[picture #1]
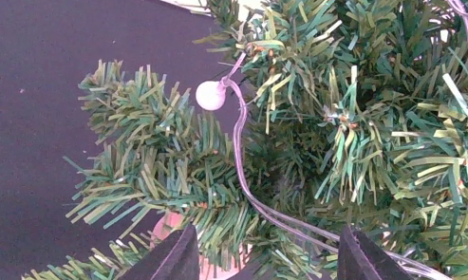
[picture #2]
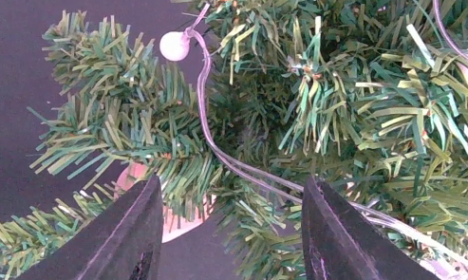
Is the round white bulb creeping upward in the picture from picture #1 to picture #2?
yes
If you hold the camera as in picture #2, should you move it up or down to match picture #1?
up
